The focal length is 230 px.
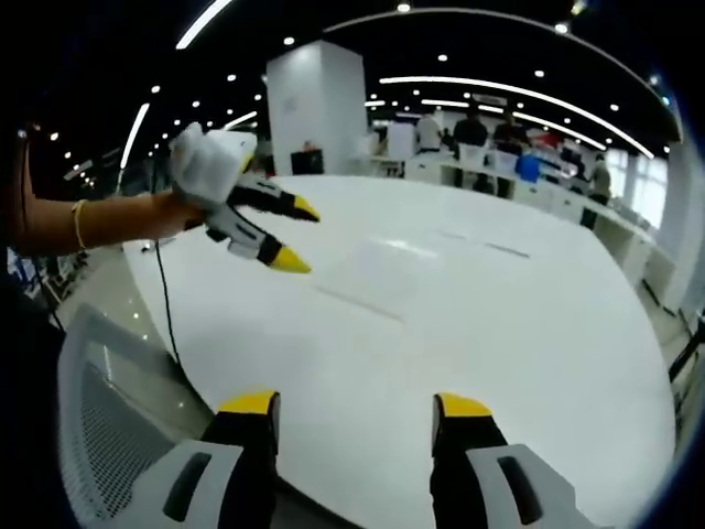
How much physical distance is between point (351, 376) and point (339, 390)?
0.074 feet

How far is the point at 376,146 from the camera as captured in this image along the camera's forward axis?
2.414 m

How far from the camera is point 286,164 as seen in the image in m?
2.740

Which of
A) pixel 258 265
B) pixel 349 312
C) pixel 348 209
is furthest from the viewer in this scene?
pixel 348 209

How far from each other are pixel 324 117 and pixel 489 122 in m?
4.602

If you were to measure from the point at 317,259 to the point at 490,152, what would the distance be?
2.503 meters

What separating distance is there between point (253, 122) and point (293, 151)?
2.392 metres

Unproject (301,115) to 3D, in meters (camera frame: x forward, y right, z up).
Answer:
(2.284, -0.649, 2.009)

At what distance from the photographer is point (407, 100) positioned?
13.757 feet

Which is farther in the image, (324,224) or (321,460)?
(324,224)

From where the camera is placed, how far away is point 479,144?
218.4cm

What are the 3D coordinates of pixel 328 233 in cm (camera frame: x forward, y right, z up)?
(57.3, -6.4, 11.5)

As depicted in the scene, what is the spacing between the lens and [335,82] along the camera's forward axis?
81.97 inches

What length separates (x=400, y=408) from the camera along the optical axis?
0.680ft

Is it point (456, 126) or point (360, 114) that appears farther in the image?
point (360, 114)

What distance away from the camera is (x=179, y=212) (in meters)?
0.179

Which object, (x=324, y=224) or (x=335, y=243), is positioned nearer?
(x=335, y=243)

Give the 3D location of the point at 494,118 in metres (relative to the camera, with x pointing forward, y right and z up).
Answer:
(3.951, 3.467, 3.985)

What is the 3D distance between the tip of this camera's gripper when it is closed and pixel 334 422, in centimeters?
11.4

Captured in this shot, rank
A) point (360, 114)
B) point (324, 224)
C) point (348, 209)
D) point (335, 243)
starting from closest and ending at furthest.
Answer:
point (335, 243)
point (324, 224)
point (348, 209)
point (360, 114)

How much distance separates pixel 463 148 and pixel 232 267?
2424 millimetres

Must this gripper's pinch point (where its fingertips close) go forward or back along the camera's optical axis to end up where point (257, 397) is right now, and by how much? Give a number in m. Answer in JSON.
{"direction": "back", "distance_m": 0.038}

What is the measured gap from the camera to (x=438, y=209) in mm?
717

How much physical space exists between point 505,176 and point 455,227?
1.939 m

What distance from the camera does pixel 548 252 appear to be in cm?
46.9

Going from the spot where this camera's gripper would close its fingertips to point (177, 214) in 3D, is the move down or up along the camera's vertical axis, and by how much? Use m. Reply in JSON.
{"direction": "up", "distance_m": 0.121}

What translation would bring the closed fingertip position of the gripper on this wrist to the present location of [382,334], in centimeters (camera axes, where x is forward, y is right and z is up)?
(16.6, 2.6, -1.6)
